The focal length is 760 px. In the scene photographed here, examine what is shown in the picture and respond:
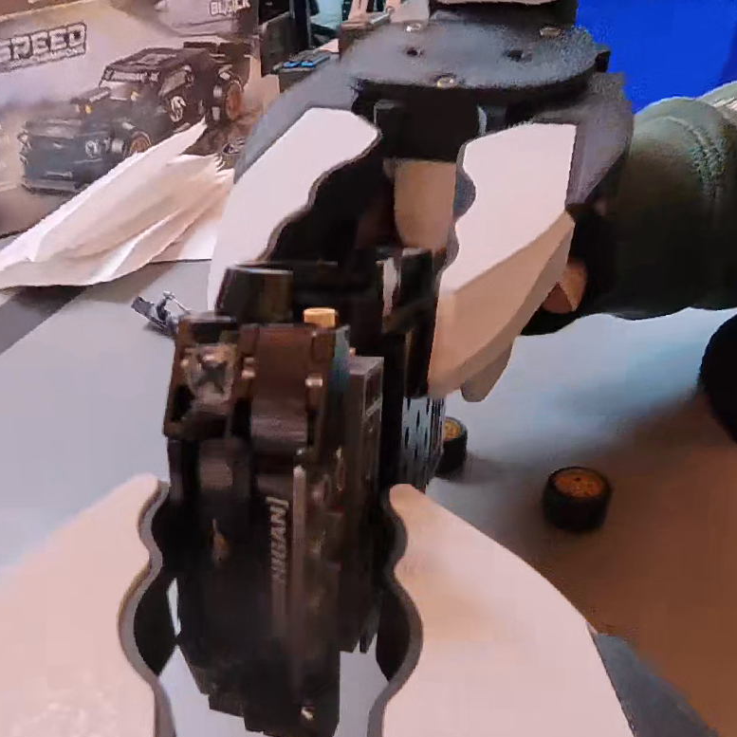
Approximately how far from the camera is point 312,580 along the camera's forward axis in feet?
0.352

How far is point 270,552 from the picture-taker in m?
0.107

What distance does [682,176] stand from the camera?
321mm

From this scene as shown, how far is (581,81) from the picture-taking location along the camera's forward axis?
23.9 centimetres

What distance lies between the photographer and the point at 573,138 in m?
0.221

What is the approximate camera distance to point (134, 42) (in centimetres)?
62.8

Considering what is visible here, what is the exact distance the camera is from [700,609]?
0.258m

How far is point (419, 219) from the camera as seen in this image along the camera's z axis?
24.7 cm

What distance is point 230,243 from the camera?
193 mm
